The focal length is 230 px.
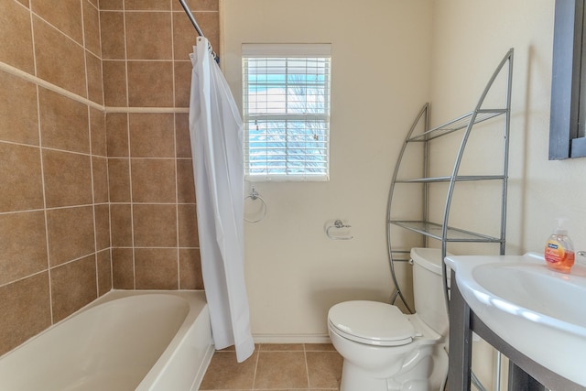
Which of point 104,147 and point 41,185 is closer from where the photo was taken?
point 41,185

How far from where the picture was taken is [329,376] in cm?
134

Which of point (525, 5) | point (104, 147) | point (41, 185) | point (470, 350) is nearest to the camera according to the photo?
point (470, 350)

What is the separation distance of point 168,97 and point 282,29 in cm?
86

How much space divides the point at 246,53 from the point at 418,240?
1.69 meters

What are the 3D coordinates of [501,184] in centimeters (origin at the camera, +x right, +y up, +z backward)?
(91, 5, -102)

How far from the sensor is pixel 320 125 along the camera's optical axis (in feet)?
5.18

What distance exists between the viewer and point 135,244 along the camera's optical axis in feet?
5.10

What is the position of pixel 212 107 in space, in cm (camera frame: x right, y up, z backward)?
(-44, 48, -127)

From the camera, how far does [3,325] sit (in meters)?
0.95

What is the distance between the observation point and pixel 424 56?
1.52 metres

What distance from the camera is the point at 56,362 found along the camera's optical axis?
3.64 ft

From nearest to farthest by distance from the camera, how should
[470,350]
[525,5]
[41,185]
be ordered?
1. [470,350]
2. [525,5]
3. [41,185]

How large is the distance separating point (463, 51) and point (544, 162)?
759mm

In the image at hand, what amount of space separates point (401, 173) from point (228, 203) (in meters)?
1.15

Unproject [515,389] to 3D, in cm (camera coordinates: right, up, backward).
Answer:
(73, -64, -76)

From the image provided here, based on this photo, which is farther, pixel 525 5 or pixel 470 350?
pixel 525 5

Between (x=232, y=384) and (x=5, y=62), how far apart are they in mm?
1843

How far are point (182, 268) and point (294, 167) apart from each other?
1.03 meters

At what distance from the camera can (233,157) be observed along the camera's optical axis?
138 centimetres

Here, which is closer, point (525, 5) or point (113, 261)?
point (525, 5)

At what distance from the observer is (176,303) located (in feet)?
4.73

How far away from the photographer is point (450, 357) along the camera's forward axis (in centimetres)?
82
